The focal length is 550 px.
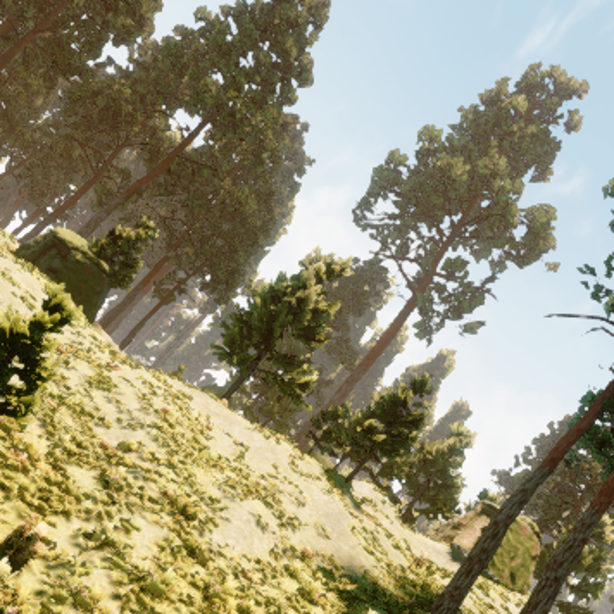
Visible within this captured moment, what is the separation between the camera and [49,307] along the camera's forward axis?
9.99m

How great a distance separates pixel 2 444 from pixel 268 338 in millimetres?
16305

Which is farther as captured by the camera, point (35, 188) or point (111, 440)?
point (35, 188)

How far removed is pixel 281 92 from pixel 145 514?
39.8 meters

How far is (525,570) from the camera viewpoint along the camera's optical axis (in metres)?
26.4

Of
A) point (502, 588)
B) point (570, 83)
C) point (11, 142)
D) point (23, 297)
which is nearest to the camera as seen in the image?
point (23, 297)

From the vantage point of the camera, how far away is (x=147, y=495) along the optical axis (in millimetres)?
12320

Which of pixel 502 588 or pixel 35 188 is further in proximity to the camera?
pixel 35 188

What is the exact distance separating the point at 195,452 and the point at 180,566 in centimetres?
671

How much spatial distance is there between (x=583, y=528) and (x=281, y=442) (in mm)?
11666

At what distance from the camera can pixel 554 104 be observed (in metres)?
69.1

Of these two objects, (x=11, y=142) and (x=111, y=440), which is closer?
(x=111, y=440)

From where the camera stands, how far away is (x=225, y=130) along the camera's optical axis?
1697 inches

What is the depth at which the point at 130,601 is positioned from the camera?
8562mm

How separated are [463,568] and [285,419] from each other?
118ft

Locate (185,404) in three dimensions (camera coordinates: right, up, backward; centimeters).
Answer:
(-458, -378, -2059)

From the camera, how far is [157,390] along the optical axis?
19.9m

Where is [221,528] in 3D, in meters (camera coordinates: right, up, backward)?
(-2.15, -5.58, -13.14)

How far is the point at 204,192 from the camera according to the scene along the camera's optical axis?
5576 centimetres

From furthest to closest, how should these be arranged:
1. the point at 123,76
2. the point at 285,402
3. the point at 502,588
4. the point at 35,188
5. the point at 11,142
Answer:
the point at 35,188
the point at 11,142
the point at 123,76
the point at 285,402
the point at 502,588

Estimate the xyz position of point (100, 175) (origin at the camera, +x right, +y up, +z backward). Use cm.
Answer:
(-1766, 1078, -5059)

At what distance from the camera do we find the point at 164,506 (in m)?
12.5

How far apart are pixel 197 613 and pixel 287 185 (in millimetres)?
75542
